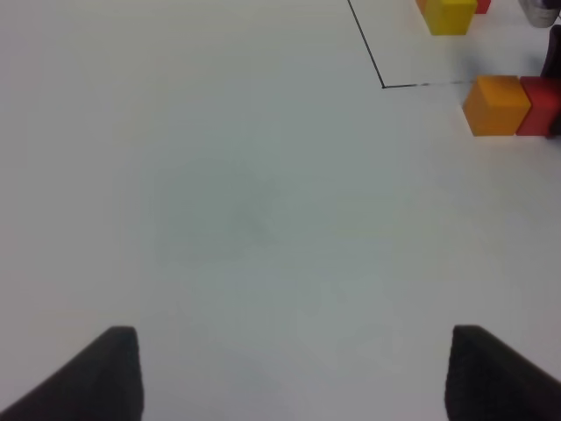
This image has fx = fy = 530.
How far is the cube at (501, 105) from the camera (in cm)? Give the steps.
Real size ≈ 6.1 cm
Endpoints: (464, 105), (530, 105)
Apparent size = 530 - 464 = 66 px
Depth = focal length · real size / apparent size = 530 · 6.1 / 66 = 49.0 cm
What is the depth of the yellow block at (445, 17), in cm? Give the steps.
Real size ≈ 5.0 cm
Endpoints: (425, 17), (472, 17)
Apparent size = 472 - 425 = 47 px
Depth = focal length · real size / apparent size = 530 · 5.0 / 47 = 56.4 cm
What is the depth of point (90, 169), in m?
0.46
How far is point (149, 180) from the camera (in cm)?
45.8
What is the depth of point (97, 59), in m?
0.55
